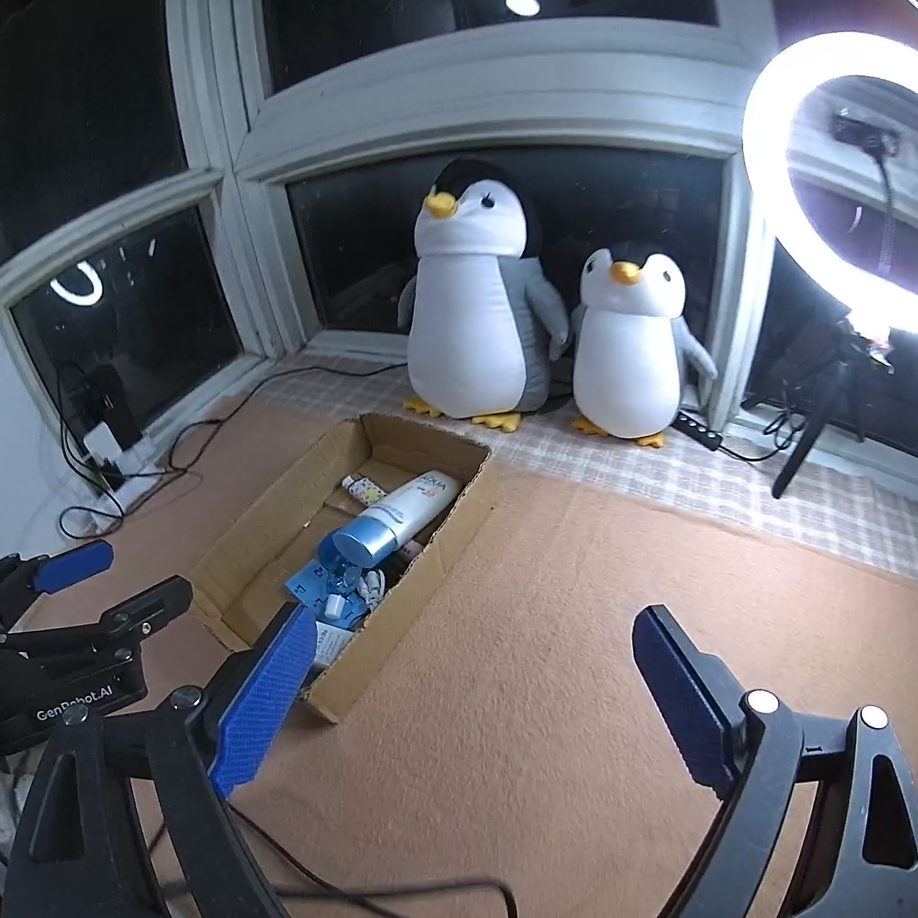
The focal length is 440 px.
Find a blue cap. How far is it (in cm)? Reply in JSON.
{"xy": [362, 540], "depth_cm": 32.1}
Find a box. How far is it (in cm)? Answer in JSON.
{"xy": [239, 576], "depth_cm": 35.9}
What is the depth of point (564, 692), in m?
0.284
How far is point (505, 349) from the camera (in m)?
0.451
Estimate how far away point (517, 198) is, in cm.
38.1
